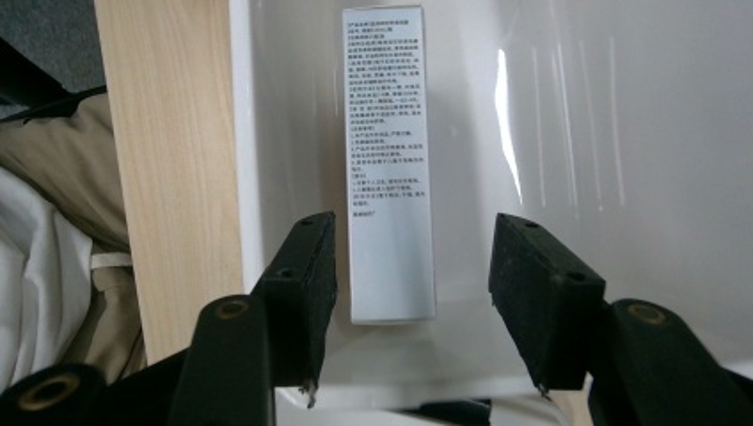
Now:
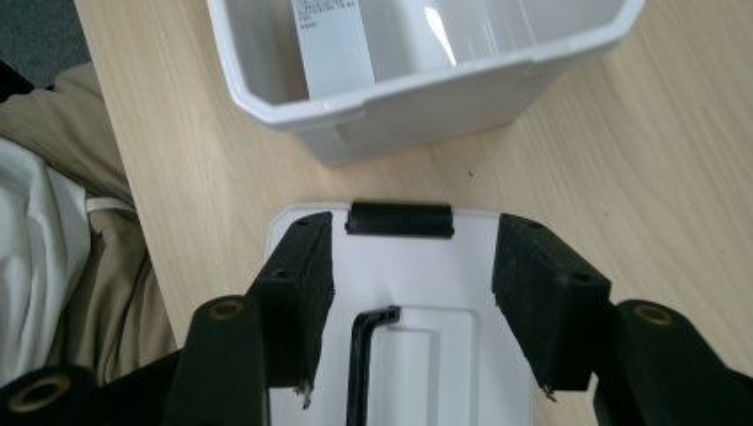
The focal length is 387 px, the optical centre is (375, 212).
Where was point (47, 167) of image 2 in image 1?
[55, 214]
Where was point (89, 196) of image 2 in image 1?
[97, 250]
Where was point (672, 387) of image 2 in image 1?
on the gripper
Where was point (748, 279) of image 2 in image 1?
out of view
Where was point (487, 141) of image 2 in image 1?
hidden
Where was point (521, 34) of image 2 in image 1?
[612, 185]
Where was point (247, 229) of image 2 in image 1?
hidden
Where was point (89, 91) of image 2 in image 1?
[107, 128]
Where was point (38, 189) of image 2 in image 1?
[40, 245]
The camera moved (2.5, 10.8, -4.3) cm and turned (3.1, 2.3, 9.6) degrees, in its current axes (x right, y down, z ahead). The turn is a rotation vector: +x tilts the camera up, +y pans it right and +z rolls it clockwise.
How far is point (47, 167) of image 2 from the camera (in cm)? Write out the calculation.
In image 1: (55, 214)
Lens distortion: small
With the camera's turn undone = (55, 214) rotated by (-3.1, -2.3, -9.6) degrees = (33, 292)
Disparity in y = 292 - 167 = 125 px
Pixels from centre = 292 - 212 = 80 px
Depth = (focal length * move down - pixels from centre * move ahead) / disparity = (387 * 10.8 - 80 * (-4.3)) / 125 = (4179.6 - (-344)) / 125 = 4523.6 / 125 = 36.2 cm
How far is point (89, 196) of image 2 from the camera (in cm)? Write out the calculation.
In image 1: (97, 250)
Lens distortion: small
With the camera's turn undone = (97, 250) rotated by (-3.1, -2.3, -9.6) degrees = (82, 322)
Disparity in y = 322 - 196 = 126 px
Pixels from centre = 322 - 212 = 110 px
Depth = (focal length * move down - pixels from centre * move ahead) / disparity = (387 * 10.8 - 110 * (-4.3)) / 126 = (4179.6 - (-473)) / 126 = 4652.6 / 126 = 36.9 cm
